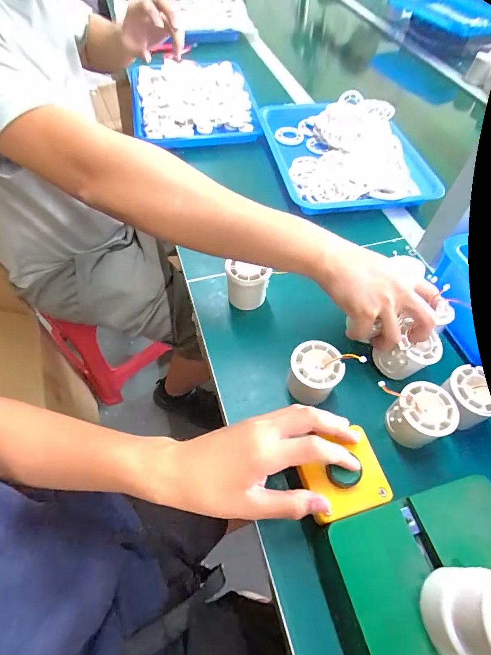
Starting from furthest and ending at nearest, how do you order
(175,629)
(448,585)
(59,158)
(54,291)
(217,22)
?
(217,22)
(54,291)
(175,629)
(59,158)
(448,585)

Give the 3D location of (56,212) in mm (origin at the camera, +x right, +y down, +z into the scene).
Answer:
(-326, -199, 614)

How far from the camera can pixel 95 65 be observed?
0.773 meters

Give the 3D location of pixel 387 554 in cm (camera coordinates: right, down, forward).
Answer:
(11.5, 18.4, 28.8)

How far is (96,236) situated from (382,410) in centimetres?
64.6

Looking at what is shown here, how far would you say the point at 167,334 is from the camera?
77.6 centimetres

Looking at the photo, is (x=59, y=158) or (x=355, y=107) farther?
(x=355, y=107)

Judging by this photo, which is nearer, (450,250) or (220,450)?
(220,450)

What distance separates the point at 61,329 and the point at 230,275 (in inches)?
28.96

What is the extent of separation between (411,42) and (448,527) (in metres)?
1.370

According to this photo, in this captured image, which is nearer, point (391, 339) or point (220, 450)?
point (220, 450)

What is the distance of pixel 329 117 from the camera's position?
2.373 feet

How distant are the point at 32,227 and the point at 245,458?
58.4cm

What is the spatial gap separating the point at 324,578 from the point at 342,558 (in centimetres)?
5.5

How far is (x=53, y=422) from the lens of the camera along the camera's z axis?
34.3 cm

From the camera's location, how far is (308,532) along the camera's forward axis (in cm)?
34.2

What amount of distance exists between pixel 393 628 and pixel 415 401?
0.610 ft

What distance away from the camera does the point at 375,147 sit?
2.168 feet

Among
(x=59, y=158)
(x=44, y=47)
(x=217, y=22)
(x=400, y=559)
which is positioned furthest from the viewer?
(x=217, y=22)

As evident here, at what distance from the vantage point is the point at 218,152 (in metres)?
0.706

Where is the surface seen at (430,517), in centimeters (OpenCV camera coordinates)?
(15.2, 15.6, 29.2)

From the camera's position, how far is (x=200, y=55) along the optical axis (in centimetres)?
102.1

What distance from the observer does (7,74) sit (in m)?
0.337
